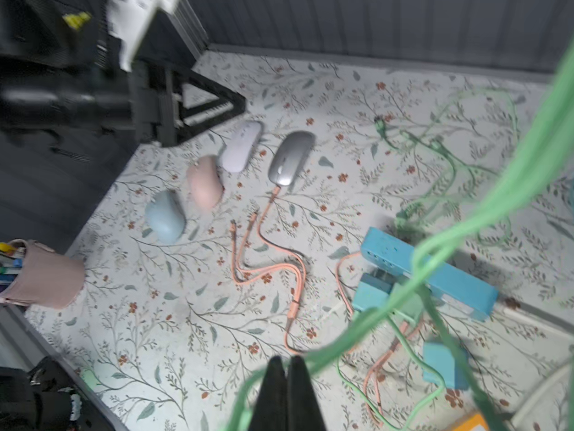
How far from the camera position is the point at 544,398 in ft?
1.100

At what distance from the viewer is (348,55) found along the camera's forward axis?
2.165 feet

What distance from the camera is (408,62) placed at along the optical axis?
1.979 feet

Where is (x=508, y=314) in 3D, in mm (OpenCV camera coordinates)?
(265, 110, 371)

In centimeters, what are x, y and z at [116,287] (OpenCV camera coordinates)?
(-32.0, 12.4, 58.9)

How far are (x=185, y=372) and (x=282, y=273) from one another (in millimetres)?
199

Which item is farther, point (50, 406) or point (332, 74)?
point (332, 74)

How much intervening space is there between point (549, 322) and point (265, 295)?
0.361m

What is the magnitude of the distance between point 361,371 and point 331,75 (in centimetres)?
50.9

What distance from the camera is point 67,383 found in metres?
0.532

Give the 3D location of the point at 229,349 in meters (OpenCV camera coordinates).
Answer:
(-0.087, 0.184, 0.471)

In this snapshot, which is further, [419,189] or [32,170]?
[32,170]

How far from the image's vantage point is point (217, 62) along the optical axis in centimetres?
77.3

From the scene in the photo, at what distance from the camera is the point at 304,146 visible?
0.554m

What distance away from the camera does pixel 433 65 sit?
0.553 m

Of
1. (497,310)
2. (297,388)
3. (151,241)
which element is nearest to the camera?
(297,388)

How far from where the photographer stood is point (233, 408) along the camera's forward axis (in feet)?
1.401

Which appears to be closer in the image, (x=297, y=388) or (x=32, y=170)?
(x=297, y=388)

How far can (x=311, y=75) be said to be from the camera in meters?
0.645

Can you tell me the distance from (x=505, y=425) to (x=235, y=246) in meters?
0.412

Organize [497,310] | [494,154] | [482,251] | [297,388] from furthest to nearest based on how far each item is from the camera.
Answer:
[494,154] → [482,251] → [497,310] → [297,388]

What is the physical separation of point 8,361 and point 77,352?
0.552 feet

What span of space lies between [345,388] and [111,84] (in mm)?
404
